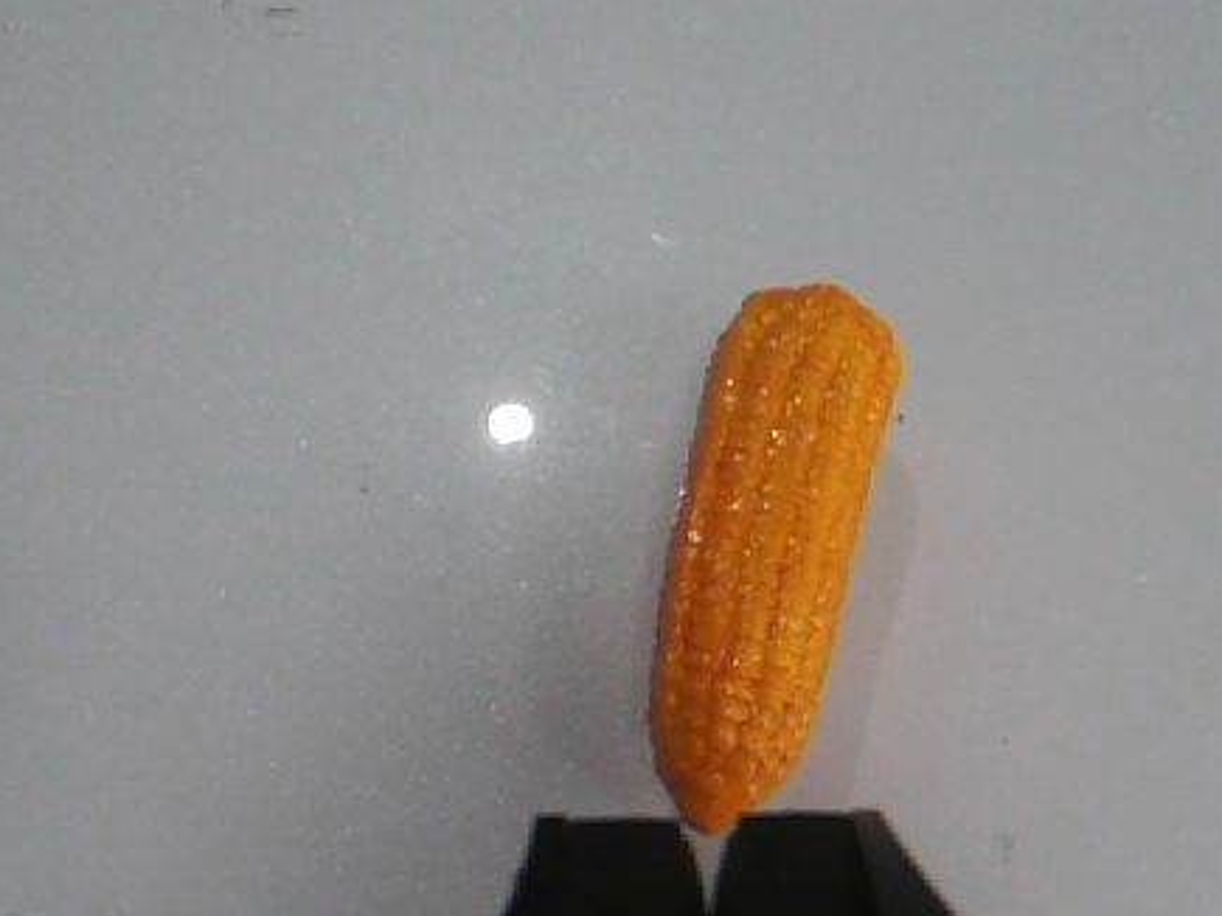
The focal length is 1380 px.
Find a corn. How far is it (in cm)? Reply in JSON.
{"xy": [804, 369], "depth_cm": 32.4}
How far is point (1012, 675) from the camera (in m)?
0.33
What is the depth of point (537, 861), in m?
0.11
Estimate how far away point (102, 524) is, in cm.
35.1
